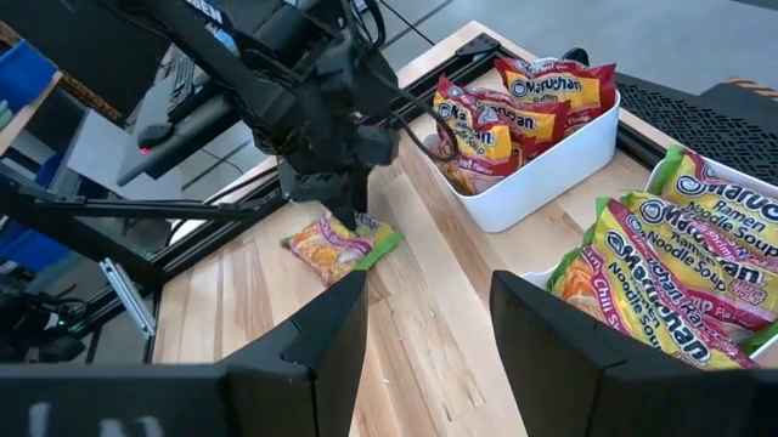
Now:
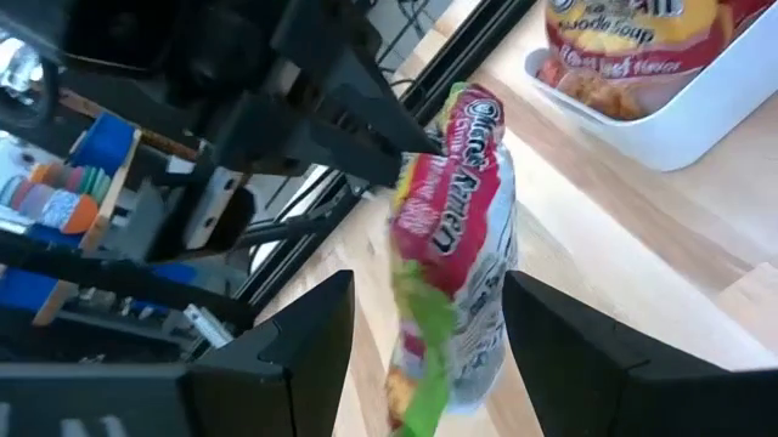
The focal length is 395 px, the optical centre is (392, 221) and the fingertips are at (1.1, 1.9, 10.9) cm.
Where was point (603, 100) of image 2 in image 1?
[458, 179]
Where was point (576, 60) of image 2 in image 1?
[448, 150]
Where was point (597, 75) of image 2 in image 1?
[457, 163]
